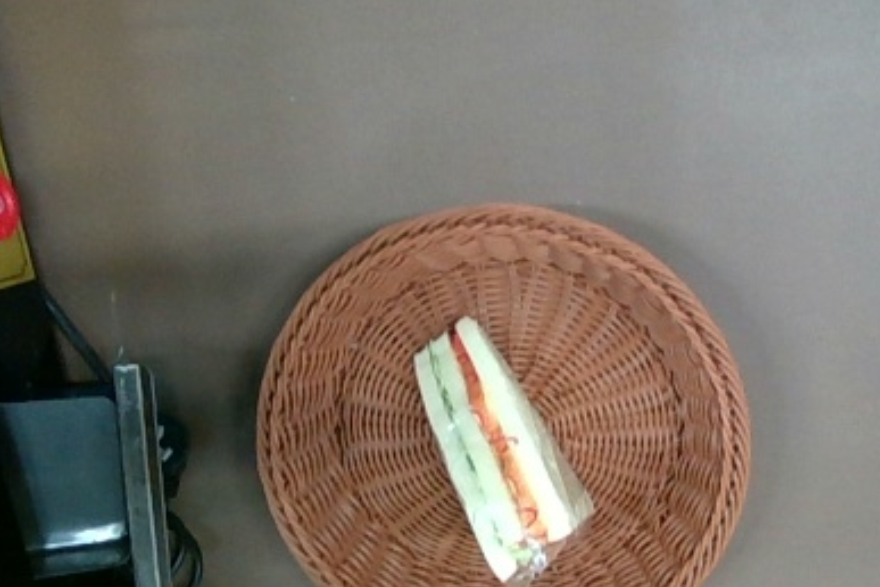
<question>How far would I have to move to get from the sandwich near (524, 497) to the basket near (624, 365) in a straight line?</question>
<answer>Just about 12 centimetres.</answer>
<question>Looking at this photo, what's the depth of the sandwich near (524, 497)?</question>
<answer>It's about 46 centimetres away.</answer>
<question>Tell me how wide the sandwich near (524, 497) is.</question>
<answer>That'd be about 6 centimetres.</answer>
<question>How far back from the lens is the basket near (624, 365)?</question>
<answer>The depth is 55 centimetres.</answer>
